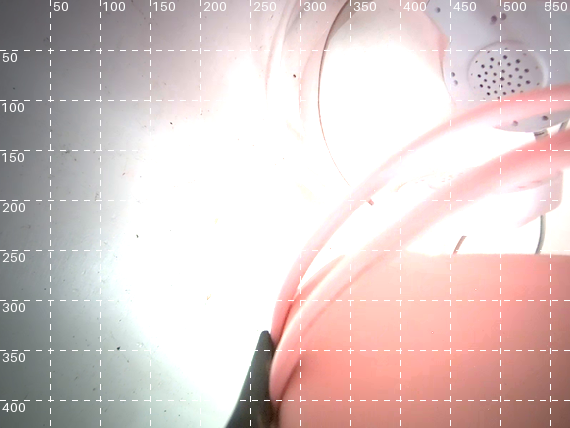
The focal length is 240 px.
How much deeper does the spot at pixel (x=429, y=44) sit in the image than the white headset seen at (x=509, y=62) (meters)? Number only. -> 0.04
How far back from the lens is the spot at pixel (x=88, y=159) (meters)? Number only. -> 0.16
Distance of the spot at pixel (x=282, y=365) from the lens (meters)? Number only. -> 0.07
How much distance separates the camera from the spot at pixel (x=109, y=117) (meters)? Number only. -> 0.16
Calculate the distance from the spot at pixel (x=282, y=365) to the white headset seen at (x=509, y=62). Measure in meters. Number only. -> 0.24
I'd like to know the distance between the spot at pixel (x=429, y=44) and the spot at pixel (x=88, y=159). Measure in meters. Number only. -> 0.30
